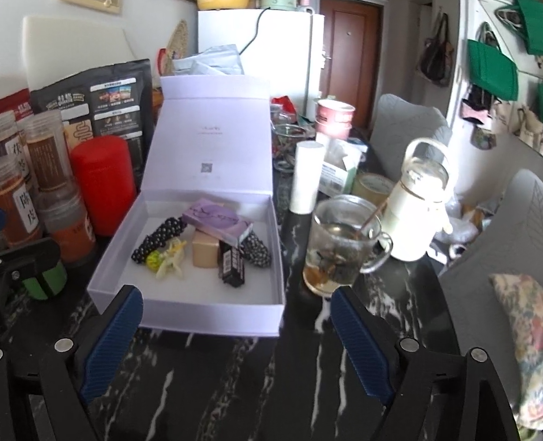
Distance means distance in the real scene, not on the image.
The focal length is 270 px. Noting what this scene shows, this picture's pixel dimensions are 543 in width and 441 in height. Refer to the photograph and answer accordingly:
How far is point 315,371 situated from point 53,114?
0.442 metres

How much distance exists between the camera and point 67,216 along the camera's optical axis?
0.950 feet

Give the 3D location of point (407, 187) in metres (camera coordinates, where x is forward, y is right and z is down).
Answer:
(0.370, 0.206, -0.048)

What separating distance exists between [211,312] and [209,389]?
84 millimetres

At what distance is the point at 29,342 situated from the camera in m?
0.214

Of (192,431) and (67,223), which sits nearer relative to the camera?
(192,431)

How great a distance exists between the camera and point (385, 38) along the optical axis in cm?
281.9

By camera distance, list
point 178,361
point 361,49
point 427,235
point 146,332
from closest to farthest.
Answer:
1. point 178,361
2. point 146,332
3. point 427,235
4. point 361,49

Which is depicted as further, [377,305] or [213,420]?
[377,305]

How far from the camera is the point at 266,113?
0.502 meters

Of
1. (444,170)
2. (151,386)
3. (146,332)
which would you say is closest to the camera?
(151,386)

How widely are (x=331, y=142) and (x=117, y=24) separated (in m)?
0.653

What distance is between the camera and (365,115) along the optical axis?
144.62 inches

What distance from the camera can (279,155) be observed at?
2.266 feet

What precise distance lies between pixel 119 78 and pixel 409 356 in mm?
529

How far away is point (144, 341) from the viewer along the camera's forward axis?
0.266 m

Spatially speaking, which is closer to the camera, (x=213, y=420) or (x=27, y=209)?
(x=213, y=420)

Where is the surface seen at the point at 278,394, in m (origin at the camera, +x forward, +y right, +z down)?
(0.240, 0.012, 0.179)

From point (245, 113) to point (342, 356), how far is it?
444mm

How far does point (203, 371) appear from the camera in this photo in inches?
9.91

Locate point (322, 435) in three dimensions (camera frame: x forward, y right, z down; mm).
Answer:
(203, 58, 211)

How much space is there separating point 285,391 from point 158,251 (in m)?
0.256

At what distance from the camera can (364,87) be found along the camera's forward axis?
3439 millimetres
